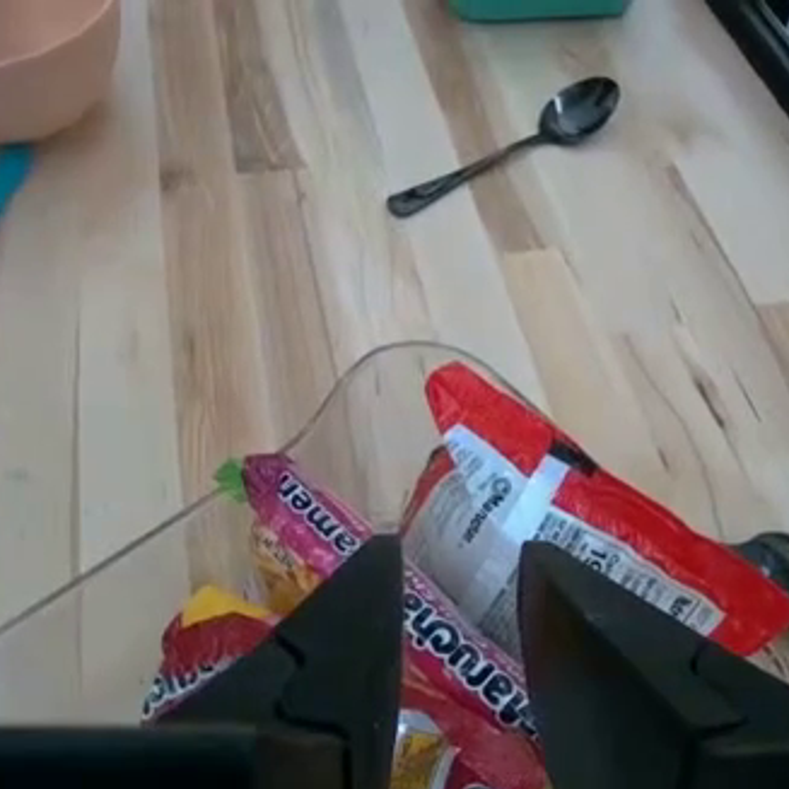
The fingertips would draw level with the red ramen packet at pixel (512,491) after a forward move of 10.3 centimetres.
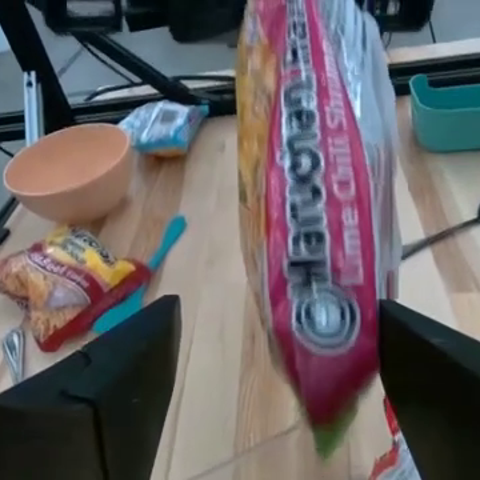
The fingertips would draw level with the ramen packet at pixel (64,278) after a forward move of 25.8 centimetres.
